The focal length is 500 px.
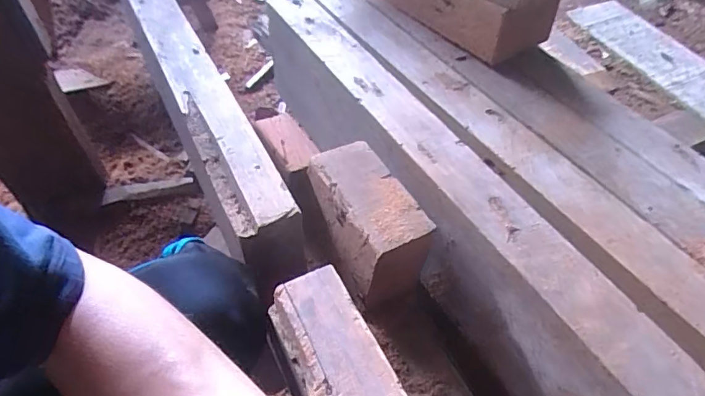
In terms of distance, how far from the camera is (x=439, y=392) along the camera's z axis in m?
0.387

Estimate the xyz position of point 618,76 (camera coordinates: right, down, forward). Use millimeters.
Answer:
(670, -307, 1250)

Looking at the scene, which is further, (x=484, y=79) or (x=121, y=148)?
(x=121, y=148)

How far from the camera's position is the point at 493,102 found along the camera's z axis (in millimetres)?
474

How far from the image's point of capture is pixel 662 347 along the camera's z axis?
0.314m

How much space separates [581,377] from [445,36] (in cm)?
37.0

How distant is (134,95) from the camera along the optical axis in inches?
47.79

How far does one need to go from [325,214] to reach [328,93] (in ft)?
0.550

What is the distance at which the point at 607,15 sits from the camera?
34.64 inches

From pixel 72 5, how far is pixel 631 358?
1.816m

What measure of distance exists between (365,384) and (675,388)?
18.4 centimetres

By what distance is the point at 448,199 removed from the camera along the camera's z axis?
39.9cm

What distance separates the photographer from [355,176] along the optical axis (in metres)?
0.424

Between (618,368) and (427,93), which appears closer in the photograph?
(618,368)

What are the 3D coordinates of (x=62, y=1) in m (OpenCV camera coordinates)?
(-0.936, -0.635, 1.603)

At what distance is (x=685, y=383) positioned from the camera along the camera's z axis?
29.7 centimetres

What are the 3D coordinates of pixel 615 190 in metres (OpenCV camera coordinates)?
(0.215, -0.006, 0.407)

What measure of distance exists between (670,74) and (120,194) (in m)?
0.956

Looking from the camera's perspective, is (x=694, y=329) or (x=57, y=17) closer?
(x=694, y=329)

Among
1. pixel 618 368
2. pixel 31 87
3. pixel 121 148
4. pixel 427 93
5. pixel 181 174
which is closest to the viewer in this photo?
pixel 618 368

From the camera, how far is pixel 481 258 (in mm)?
385

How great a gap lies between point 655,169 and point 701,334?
153 mm

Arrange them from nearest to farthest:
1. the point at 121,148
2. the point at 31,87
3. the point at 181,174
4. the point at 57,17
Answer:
the point at 31,87 < the point at 181,174 < the point at 121,148 < the point at 57,17
